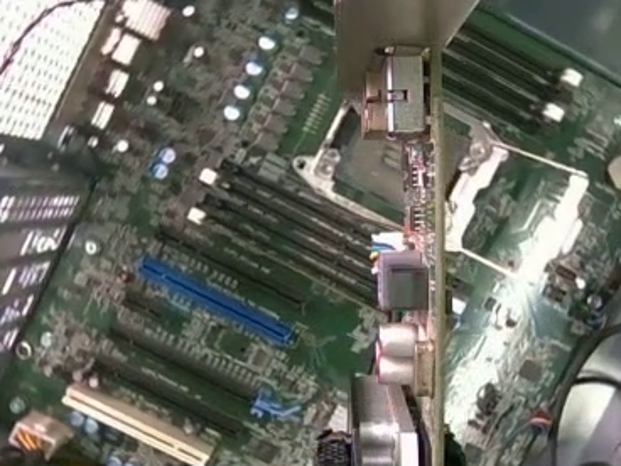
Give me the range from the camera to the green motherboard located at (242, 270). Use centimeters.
Somewhere near 37 centimeters.
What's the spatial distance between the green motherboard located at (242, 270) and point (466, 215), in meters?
The distance is about 0.13 meters.
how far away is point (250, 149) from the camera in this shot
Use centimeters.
Its depth is about 37 centimeters.
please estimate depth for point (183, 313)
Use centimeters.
Point (183, 313) sits about 37 centimeters away.
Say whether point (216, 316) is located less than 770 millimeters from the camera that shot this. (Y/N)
Y
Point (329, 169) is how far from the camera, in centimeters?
36 centimeters or so.
